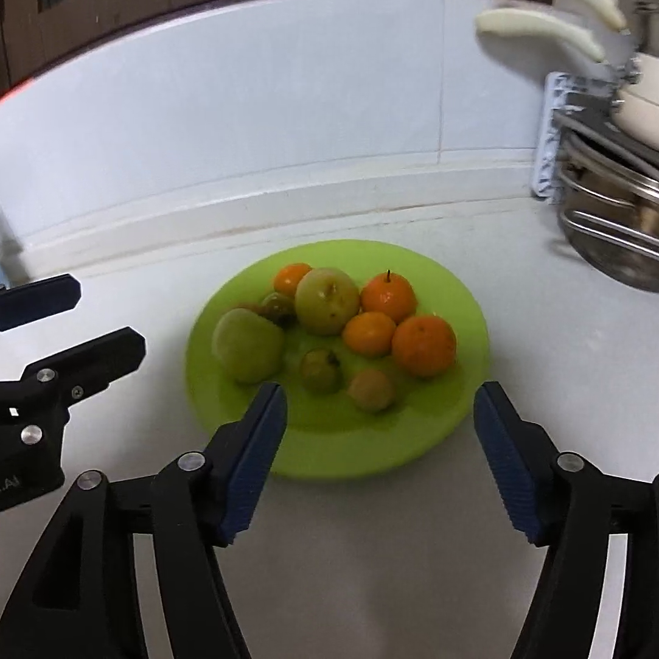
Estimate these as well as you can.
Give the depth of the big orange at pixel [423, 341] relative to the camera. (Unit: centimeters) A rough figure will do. 23 centimeters
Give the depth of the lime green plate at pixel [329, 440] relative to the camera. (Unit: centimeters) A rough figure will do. 21 centimeters
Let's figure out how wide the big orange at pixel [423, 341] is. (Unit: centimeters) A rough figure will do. 4 centimeters
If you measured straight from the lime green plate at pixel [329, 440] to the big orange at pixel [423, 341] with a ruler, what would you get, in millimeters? 83 millimeters
